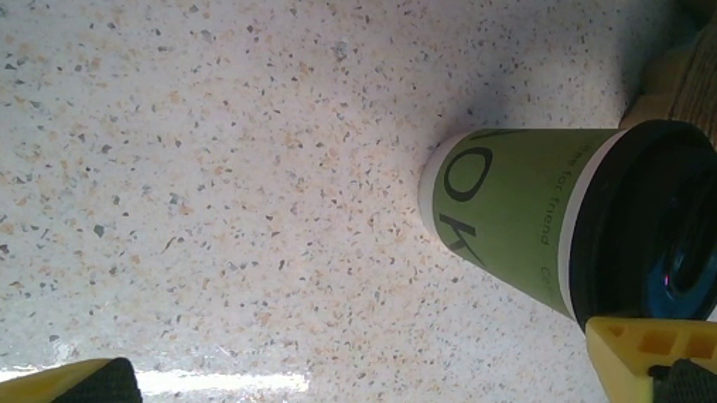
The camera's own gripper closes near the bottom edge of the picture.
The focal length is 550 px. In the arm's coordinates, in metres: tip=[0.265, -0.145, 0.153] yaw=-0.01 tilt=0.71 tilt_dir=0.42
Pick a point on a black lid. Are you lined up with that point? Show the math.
Black lid: at (666, 201)
Spot straight below the gripper: (168, 220)
Offset right in the image: about 0.118 m
Offset up in the image: about 0.014 m
Image right, in the arm's axes = (cos(yaw), sin(yaw)) = (cos(-0.01), sin(-0.01)) = (1.000, -0.010)
Image up, in the arm's axes = (-sin(yaw), cos(yaw)) = (0.010, 1.000)
Move = offset right * image right + offset up * image up = 0.118 * (1.000, -0.010) + 0.014 * (0.010, 1.000) = (0.118, 0.013) m
New position = tip + move = (0.265, -0.145) + (0.118, 0.013) = (0.383, -0.132) m
Distance to move = sqrt(0.118^2 + 0.013^2) = 0.119 m
Lined up (within 0.02 m)? 0.119 >= 0.02, so no
